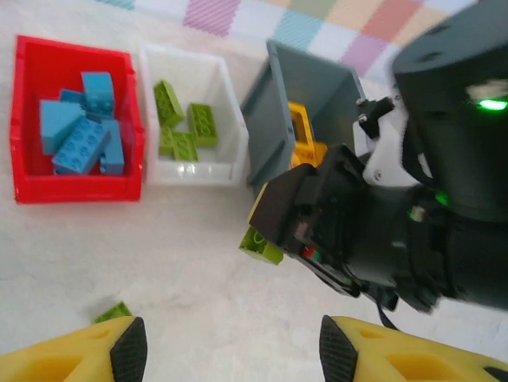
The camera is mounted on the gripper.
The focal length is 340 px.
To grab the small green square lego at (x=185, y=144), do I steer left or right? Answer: left
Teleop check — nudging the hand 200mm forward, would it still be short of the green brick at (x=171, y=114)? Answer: yes
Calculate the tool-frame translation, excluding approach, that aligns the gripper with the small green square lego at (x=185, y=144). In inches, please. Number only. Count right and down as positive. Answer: [-2.4, 2.2]
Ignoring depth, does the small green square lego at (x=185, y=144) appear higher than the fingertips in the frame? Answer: yes
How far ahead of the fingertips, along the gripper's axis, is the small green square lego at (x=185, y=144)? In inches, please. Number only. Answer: 15.0
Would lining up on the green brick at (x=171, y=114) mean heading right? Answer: no
